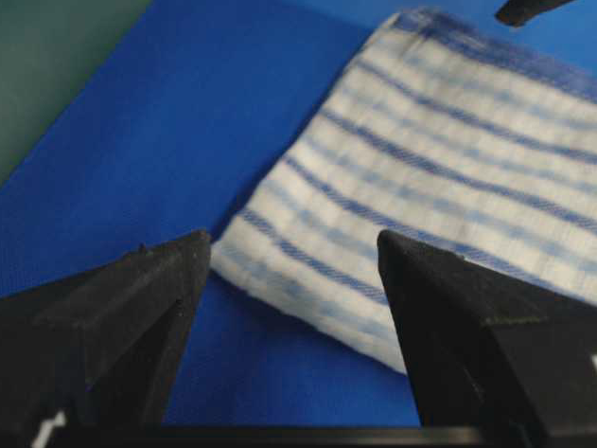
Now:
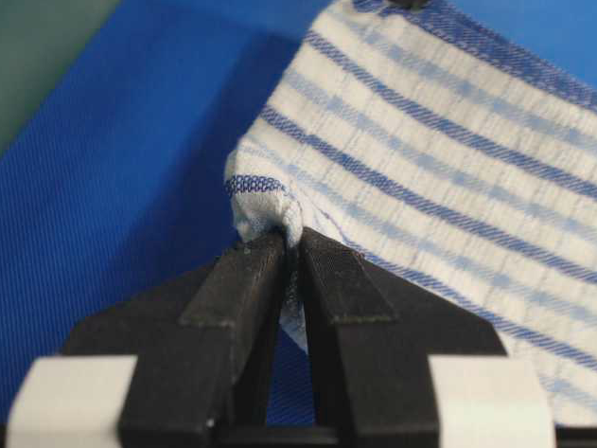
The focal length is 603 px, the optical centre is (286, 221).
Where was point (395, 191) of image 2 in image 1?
[445, 170]
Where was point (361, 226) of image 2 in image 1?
[412, 202]
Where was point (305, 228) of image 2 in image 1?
moved
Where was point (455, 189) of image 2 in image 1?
[501, 171]
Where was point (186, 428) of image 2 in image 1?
on the gripper
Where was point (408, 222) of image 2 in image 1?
[456, 199]
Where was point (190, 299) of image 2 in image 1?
on the gripper
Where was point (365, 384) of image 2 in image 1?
on the gripper
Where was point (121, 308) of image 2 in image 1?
on the gripper
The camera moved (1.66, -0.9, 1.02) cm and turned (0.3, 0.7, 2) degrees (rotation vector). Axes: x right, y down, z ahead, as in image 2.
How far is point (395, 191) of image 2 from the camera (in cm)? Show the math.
Same point in image 1: (445, 170)
Lens distortion: small
Corrected for the turn = (445, 170) rotated by (-0.3, -0.7, -2) degrees = (435, 168)
Parallax in x = 435 − 395 = 40 px
Pixels from centre = 435 − 286 = 149 px
Depth = (focal length × move right − pixels from centre × move ahead) / parallax = (603 × 1.66 − 149 × 1.02) / 40 = (1000.98 − 151.98) / 40 = 849 / 40 = 21.2 cm
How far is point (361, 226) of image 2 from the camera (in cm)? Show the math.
Same point in image 1: (412, 202)
Lens distortion: small
Corrected for the turn = (412, 202) rotated by (-0.3, -0.7, -2) degrees = (404, 201)
Parallax in x = 404 − 361 = 43 px
Pixels from centre = 404 − 286 = 118 px
Depth = (focal length × move right − pixels from centre × move ahead) / parallax = (603 × 1.66 − 118 × 1.02) / 43 = (1000.98 − 120.36) / 43 = 880.62 / 43 = 20.5 cm
